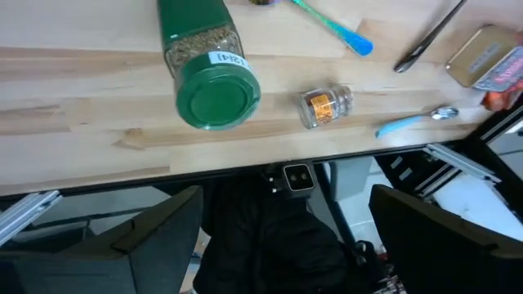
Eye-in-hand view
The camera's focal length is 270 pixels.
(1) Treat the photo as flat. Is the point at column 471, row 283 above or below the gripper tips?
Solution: below
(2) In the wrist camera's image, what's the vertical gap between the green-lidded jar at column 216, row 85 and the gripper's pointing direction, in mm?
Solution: up by 41
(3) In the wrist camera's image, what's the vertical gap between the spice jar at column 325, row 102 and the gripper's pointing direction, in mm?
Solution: up by 5
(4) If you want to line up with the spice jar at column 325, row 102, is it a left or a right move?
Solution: right
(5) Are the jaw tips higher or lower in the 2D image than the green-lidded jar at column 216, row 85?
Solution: lower
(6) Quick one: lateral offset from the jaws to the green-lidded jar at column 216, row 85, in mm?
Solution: left by 33
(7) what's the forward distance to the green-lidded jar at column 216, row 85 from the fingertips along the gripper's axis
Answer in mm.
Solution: 35
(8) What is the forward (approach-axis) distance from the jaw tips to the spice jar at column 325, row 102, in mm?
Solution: 190
